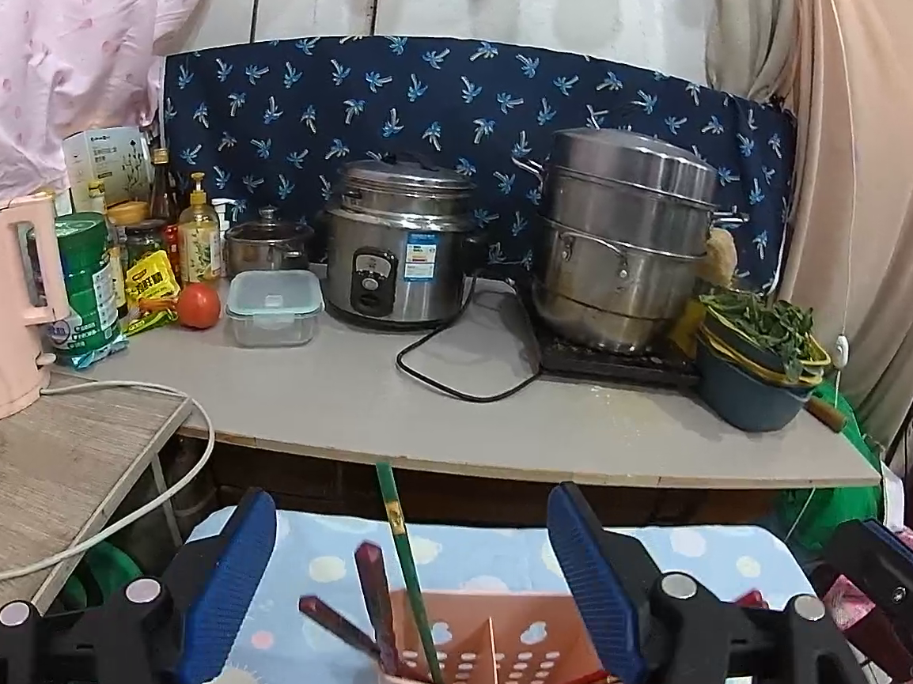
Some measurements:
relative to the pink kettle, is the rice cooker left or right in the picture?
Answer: right
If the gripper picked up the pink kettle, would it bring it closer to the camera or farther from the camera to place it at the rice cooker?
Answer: farther
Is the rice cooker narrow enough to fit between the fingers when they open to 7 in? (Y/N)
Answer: N
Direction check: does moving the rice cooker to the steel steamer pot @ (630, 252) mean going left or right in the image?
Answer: right
